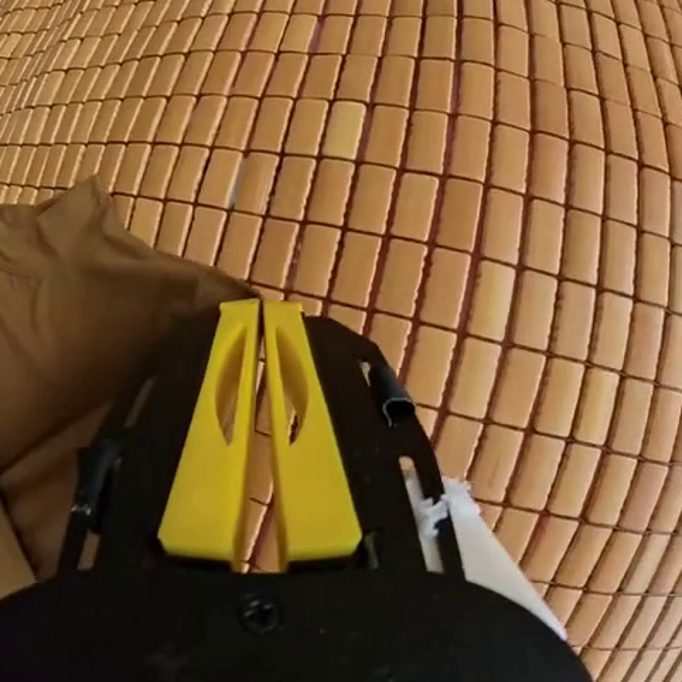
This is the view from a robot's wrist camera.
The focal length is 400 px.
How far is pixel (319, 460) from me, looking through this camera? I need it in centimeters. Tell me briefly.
The distance from the camera to pixel (319, 460) is 7.4 cm.
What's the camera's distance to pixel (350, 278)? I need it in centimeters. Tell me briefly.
Measured from the camera, pixel (350, 278) is 19.2 cm away.
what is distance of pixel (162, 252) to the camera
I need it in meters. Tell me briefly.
Along the camera's viewing axis, pixel (162, 252) is 0.208 m out.
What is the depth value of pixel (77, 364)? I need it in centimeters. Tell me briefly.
Pixel (77, 364) is at a depth of 21.0 cm.
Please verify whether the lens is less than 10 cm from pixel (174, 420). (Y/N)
Y
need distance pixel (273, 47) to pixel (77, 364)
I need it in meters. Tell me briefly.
Taking depth into account, pixel (273, 47) and pixel (77, 364) are 0.238 m apart.
